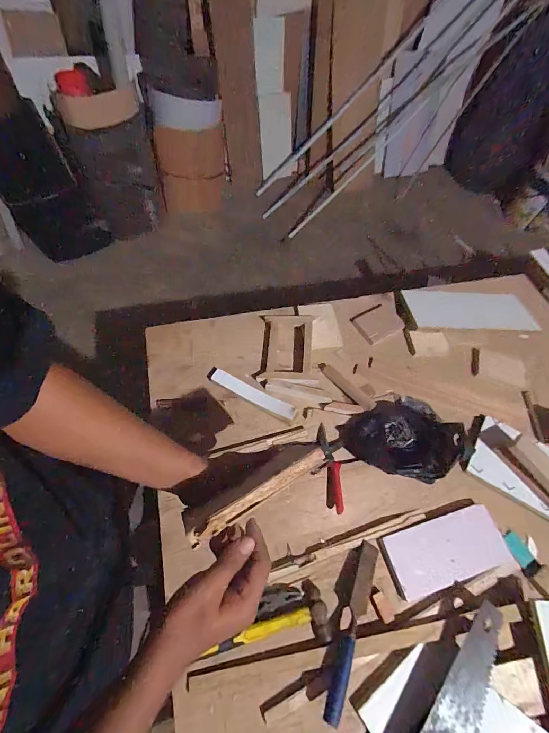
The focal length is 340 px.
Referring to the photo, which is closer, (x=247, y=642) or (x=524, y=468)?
(x=247, y=642)

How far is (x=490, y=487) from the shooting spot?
0.67 meters

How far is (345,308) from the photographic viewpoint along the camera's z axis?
866mm

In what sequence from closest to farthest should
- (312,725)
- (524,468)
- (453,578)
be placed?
(312,725) → (453,578) → (524,468)

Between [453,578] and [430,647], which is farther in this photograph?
[453,578]

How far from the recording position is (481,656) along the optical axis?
52.6 cm

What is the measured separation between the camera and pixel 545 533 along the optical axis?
641mm

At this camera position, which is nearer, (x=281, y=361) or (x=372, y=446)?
(x=372, y=446)

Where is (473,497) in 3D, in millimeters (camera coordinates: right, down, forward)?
(391, 257, 665)

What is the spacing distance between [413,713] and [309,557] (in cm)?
24.3

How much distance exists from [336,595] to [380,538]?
124mm

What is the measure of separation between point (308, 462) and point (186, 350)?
46.2 cm

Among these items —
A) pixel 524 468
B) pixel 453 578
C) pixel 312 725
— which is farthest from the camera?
pixel 524 468

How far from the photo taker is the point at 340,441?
0.71 m

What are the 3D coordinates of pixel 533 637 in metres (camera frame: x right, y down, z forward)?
(0.410, 0.429, 0.536)

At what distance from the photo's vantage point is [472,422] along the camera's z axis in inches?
28.73

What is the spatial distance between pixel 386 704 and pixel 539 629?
0.27 m

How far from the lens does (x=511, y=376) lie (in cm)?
79.7

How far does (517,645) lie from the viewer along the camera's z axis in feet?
1.77

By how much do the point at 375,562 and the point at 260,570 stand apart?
351 mm

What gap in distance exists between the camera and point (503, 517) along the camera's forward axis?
653mm

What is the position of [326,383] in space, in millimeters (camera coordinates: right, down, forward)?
(119, 38, 771)

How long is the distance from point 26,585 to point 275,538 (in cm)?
41.4
